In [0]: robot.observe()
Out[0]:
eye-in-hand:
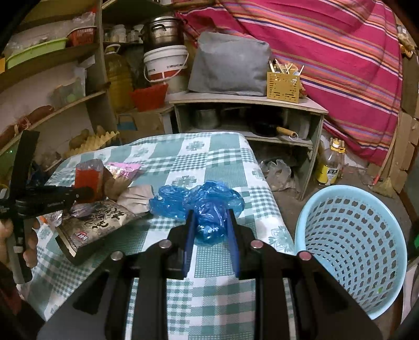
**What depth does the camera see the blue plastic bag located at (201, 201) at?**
About 0.135 m.

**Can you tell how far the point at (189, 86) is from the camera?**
About 0.907 m.

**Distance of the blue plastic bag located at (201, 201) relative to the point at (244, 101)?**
About 0.632 m.

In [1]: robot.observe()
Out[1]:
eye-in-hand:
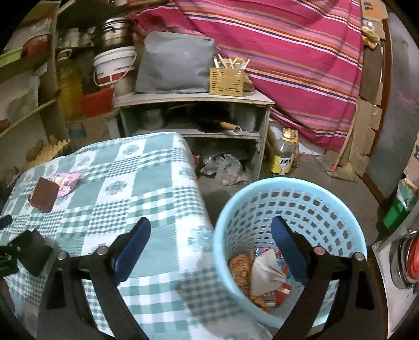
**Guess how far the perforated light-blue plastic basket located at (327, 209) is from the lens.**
About 0.242 m.

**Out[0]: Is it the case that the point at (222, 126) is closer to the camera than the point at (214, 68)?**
No.

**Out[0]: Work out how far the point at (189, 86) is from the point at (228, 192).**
About 0.955 m.

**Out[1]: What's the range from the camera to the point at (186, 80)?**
About 0.685 m.

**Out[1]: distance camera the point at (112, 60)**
About 0.644 m.

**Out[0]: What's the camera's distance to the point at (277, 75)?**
About 0.577 m.

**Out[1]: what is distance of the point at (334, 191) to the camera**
About 0.946 m.

